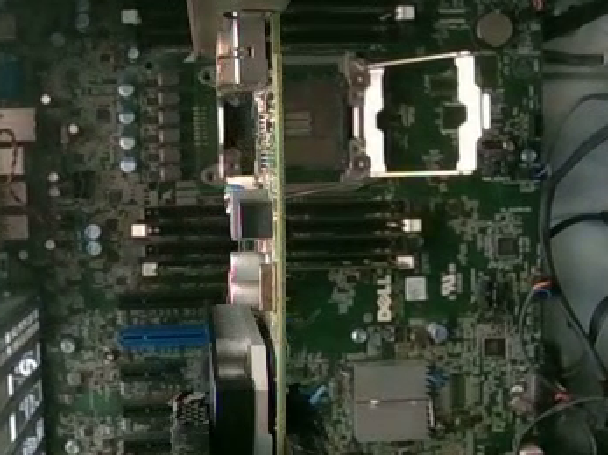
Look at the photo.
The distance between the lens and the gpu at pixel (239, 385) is 0.136m.
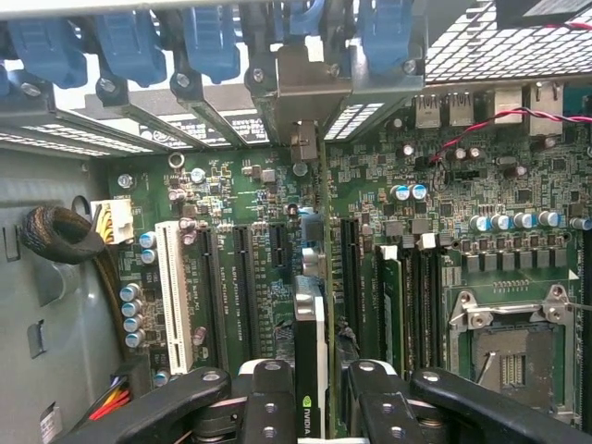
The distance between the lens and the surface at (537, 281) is 0.216m.
